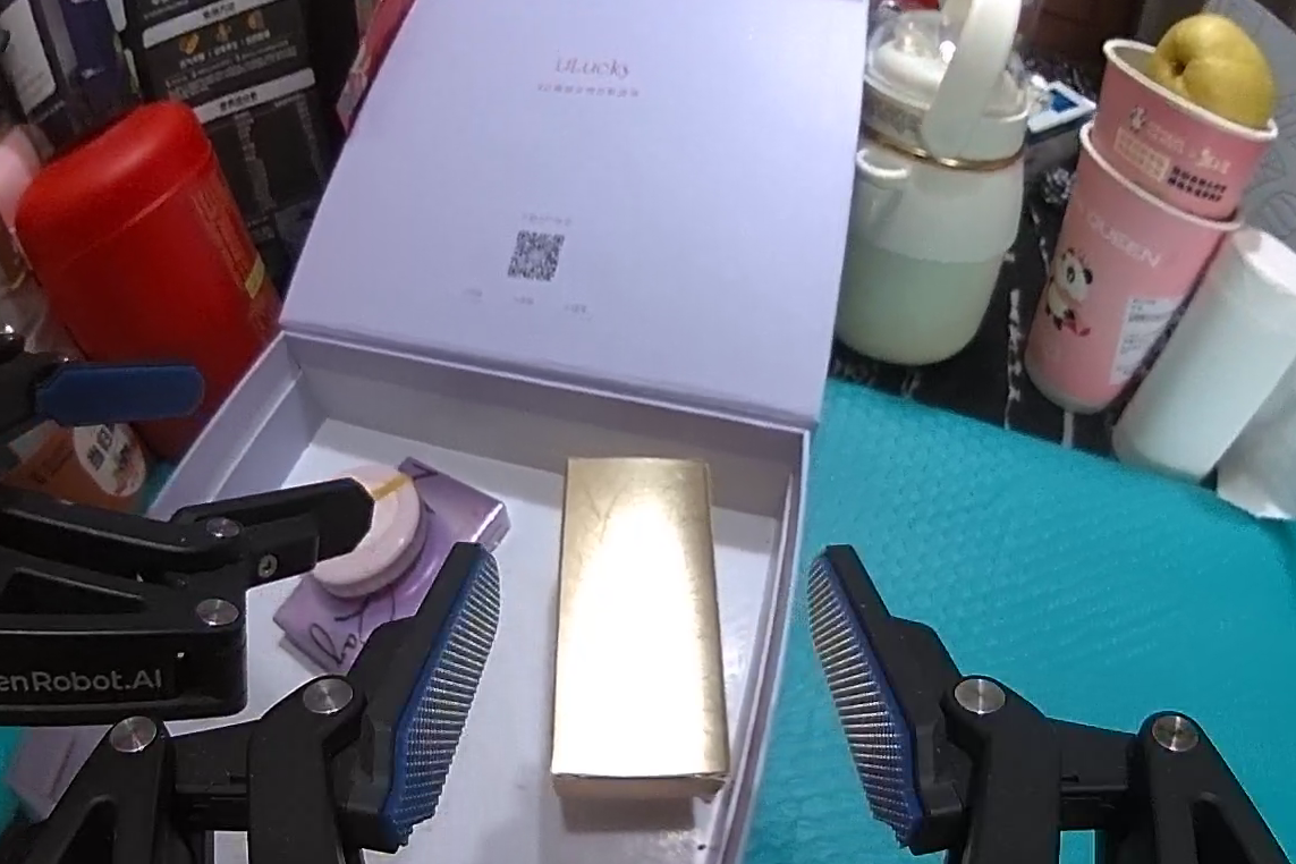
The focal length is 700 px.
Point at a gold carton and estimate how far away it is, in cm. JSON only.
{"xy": [642, 618], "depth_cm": 17.9}
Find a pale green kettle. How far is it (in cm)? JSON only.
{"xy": [930, 243], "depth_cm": 27.4}
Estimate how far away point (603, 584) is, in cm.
18.6
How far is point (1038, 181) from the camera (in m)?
0.443
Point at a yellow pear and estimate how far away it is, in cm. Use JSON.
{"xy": [1217, 68], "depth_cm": 18.1}
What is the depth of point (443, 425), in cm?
28.2
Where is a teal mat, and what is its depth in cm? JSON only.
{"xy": [1064, 618], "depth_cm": 22.8}
